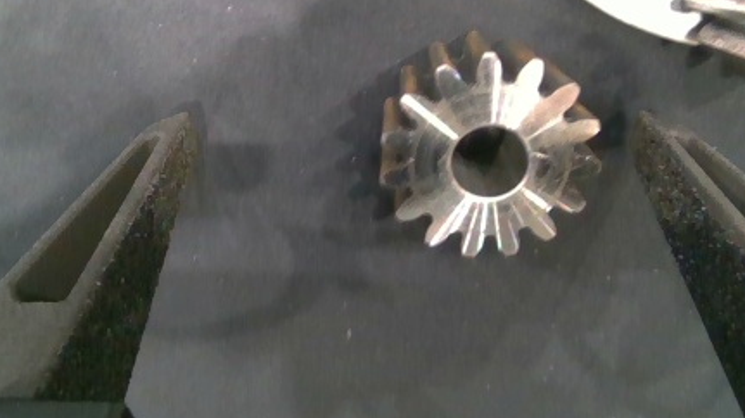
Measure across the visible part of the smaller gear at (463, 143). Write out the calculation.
Physical size ≈ 4.0 cm
Edges: (382, 140), (589, 150)
Size in pixels = √((589 - 382)² + (150 - 140)²) = 207 px
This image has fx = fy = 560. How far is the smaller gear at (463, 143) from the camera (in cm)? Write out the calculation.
Distance from the camera = focal length · physical size / size in pixels = 560 · 4.0 / 207 = 10.8 cm
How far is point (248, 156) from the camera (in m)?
0.137
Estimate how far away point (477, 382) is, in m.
0.158
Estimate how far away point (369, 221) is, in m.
0.141
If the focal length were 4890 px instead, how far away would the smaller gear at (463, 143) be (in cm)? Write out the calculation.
Distance from the camera = focal length · physical size / size in pixels = 4890 · 4.0 / 207 = 94.5 cm
